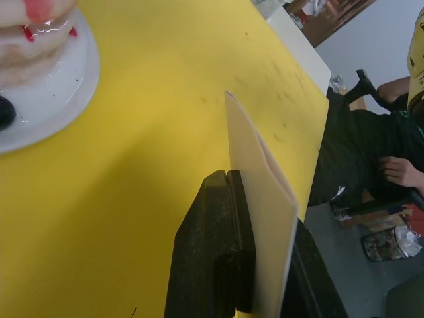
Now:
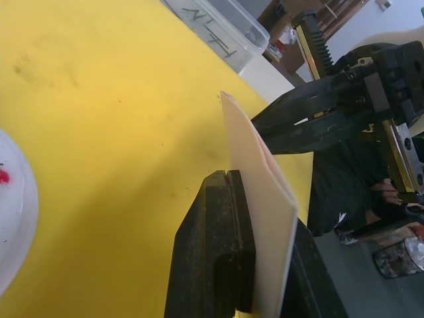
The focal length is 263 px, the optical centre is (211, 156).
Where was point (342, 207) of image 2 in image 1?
[342, 181]
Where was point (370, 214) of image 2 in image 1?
[367, 194]
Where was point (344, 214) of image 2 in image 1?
[343, 188]
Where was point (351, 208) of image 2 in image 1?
[350, 183]
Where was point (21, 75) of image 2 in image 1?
out of view
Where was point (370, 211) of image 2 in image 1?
[368, 192]
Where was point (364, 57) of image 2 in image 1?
out of view
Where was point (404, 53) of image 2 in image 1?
out of view
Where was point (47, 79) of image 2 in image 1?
out of view
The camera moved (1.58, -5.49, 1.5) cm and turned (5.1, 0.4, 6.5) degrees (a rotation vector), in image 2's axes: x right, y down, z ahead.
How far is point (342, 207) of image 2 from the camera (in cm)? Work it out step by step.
Match in image 1: (342, 181)
Lens distortion: small
Corrected for the turn = (342, 181) rotated by (-5.1, -0.4, -6.5) degrees = (344, 190)
Parallax in y = 190 − 207 = -17 px
Pixels from centre = 190 − 156 = 34 px
Depth = (focal length × move down − pixels from centre × move ahead) / parallax = (263 × (-5.49) − 34 × 1.5) / (-17) = (-1443.87 − 51) / (-17) = -1494.87 / (-17) = 87.9 cm
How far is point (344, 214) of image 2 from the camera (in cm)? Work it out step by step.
Match in image 1: (343, 188)
Lens distortion: small
Corrected for the turn = (343, 188) rotated by (-5.1, -0.4, -6.5) degrees = (346, 197)
Parallax in y = 197 − 214 = -17 px
Pixels from centre = 197 − 156 = 41 px
Depth = (focal length × move down − pixels from centre × move ahead) / parallax = (263 × (-5.49) − 41 × 1.5) / (-17) = (-1443.87 − 61.5) / (-17) = -1505.37 / (-17) = 88.6 cm
